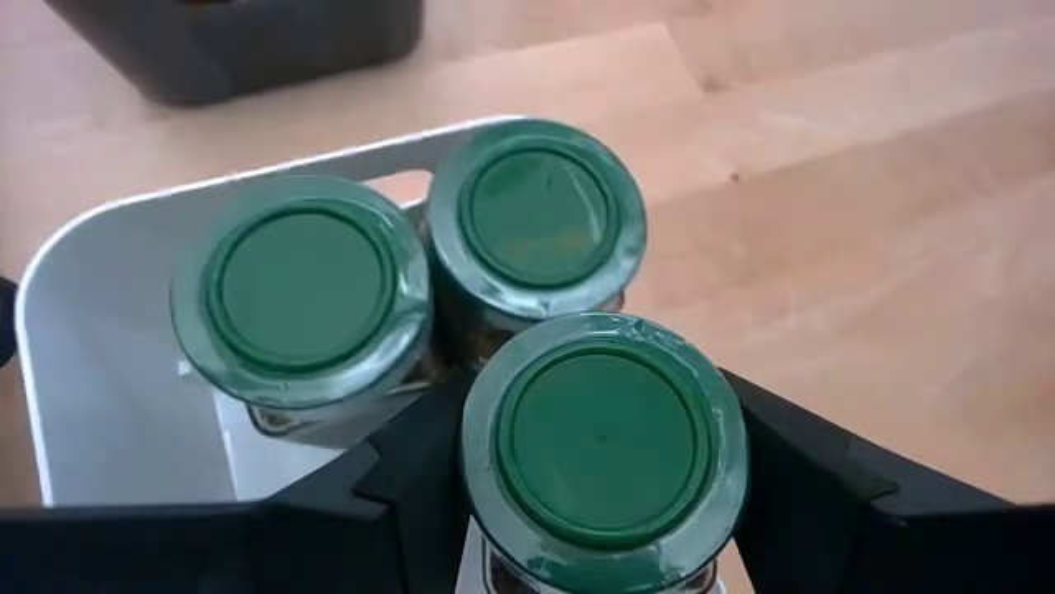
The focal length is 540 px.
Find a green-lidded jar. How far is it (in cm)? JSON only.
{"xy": [605, 436], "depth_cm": 7.9}
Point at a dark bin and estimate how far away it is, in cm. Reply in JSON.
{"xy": [200, 50], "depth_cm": 19.1}
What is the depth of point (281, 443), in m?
0.18
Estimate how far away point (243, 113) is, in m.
0.22
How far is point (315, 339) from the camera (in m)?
0.09
